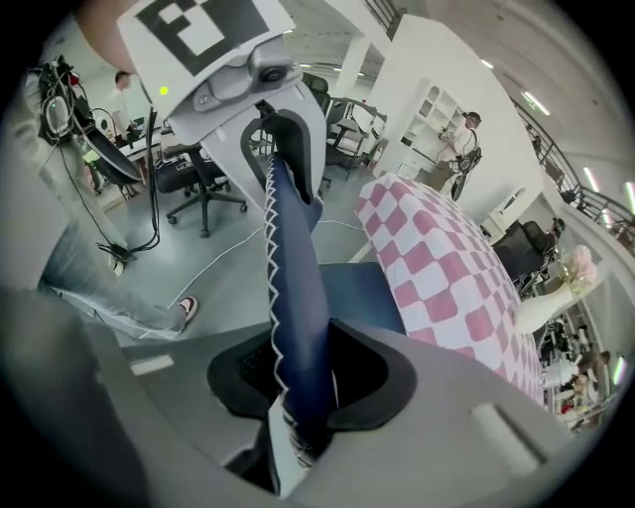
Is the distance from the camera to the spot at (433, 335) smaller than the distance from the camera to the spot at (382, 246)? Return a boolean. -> true
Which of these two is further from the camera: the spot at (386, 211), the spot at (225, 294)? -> the spot at (225, 294)
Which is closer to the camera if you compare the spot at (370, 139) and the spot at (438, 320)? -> the spot at (438, 320)
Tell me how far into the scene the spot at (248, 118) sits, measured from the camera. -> 8.1cm
